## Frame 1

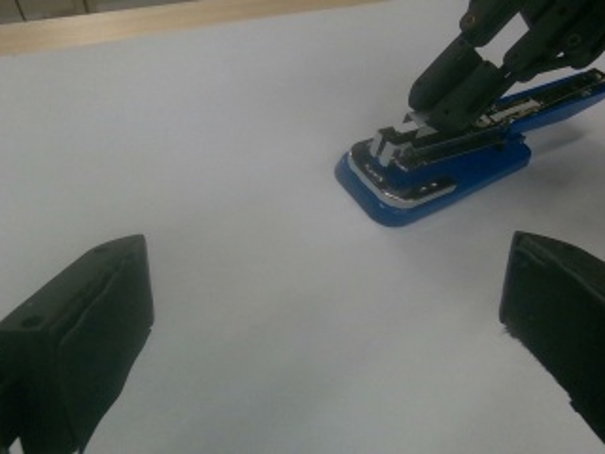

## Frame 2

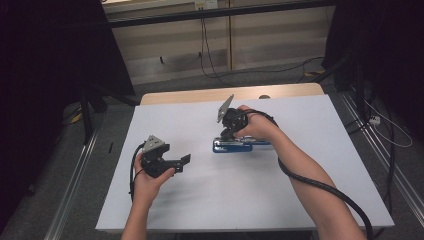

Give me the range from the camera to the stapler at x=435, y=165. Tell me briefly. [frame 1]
0.240 meters, roughly.
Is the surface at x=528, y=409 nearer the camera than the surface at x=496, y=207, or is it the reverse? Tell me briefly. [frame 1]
The surface at x=528, y=409 is closest.
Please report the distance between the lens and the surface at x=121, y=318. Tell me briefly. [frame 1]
About 0.076 meters from the camera.
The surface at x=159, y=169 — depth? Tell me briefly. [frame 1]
It's 0.232 meters away.
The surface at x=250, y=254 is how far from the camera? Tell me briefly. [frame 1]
It's roughly 0.203 meters from the lens.
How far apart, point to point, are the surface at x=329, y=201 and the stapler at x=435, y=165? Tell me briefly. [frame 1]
My estimate is 0.065 meters.
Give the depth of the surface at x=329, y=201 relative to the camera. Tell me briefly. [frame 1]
Maybe 0.235 meters.
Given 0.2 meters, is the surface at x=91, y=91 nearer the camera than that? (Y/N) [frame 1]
N
